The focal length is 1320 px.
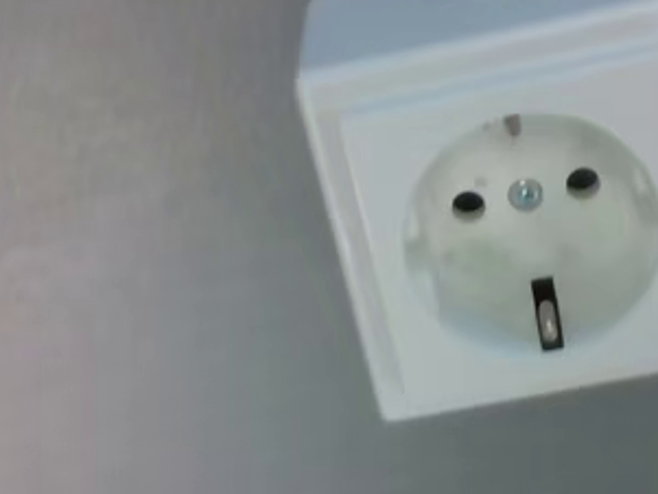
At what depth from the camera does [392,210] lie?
0.20m

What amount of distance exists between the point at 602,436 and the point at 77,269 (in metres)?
0.11

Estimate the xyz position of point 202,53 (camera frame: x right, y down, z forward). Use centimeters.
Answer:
(-2.3, -3.5, 24.6)

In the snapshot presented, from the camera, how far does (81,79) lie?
0.818 feet

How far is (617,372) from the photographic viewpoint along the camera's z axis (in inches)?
8.31

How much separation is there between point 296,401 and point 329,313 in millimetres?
21

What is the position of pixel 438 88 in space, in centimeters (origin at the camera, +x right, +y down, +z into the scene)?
(1.6, -2.3, 19.5)

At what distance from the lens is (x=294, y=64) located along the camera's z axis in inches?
9.65

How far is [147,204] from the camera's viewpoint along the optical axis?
25.8 centimetres

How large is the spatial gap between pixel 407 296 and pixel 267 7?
0.07 m

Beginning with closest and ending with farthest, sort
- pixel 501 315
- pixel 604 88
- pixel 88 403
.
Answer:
pixel 604 88
pixel 501 315
pixel 88 403

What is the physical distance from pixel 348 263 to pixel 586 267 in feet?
0.14

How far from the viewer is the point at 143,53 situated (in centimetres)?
24.7

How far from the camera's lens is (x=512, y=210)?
0.717ft

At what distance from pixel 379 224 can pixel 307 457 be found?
91 millimetres

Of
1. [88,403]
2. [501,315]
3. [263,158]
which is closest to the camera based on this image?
[501,315]

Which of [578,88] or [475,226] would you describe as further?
[475,226]

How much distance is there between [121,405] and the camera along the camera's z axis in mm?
276

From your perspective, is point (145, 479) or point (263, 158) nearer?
point (263, 158)

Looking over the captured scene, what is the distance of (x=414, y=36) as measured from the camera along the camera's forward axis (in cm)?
20.2

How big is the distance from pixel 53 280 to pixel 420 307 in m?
0.09

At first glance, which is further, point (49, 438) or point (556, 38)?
point (49, 438)

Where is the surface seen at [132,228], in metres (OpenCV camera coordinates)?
(-0.037, -0.003, 0.260)
